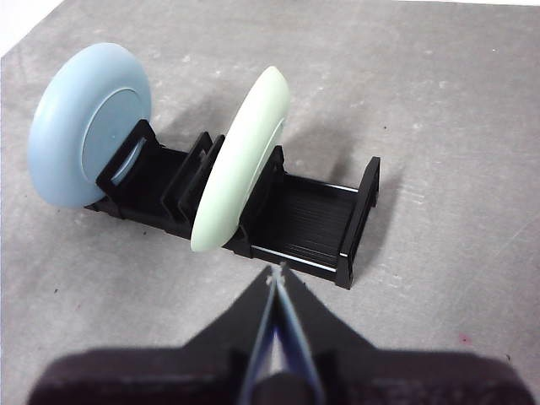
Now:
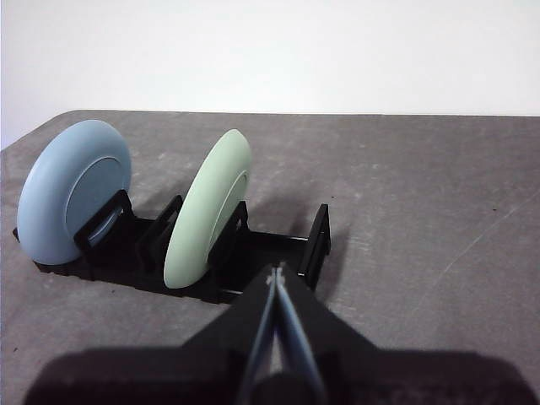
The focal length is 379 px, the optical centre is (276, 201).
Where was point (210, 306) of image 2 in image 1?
[243, 260]
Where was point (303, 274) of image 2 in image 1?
[346, 255]
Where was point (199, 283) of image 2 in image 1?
[230, 241]
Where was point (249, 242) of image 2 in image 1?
[284, 188]
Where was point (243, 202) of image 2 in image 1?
[279, 147]
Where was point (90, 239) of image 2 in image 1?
[113, 178]
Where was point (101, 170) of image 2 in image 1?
[115, 107]
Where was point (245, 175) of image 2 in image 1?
[282, 124]
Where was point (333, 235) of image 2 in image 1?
[382, 182]
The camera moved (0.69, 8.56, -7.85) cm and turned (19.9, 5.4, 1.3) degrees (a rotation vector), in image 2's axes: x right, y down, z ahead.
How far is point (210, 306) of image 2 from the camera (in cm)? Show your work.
Match in image 1: (243, 260)
Lens distortion: small
Without the rotation = (243, 260) rotated by (-19.9, -5.4, -1.3) degrees = (203, 412)
Disparity in y = 412 - 306 = 106 px
Pixels from centre = 412 - 201 = 211 px
Depth = (focal length * move down - pixels from centre * move ahead) / disparity = (379 * 8.56 - 211 * (-7.85)) / 106 = (3244.24 - (-1656.35)) / 106 = 4900.59 / 106 = 46.2 cm
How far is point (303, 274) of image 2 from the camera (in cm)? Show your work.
Match in image 1: (346, 255)
Lens distortion: small
Without the rotation = (346, 255) rotated by (-19.9, -5.4, -1.3) degrees = (318, 399)
Disparity in y = 399 - 274 = 125 px
Pixels from centre = 399 - 201 = 198 px
Depth = (focal length * move down - pixels from centre * move ahead) / disparity = (379 * 8.56 - 198 * (-7.85)) / 125 = (3244.24 - (-1554.3)) / 125 = 4798.54 / 125 = 38.4 cm
